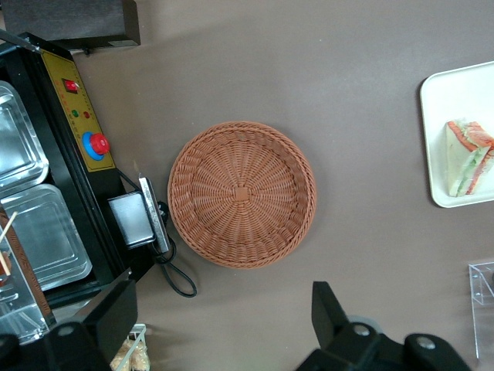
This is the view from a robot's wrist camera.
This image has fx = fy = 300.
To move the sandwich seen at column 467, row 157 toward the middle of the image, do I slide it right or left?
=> left
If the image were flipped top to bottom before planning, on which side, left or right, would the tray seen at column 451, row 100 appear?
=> right
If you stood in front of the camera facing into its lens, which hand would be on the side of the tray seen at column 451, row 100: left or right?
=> left
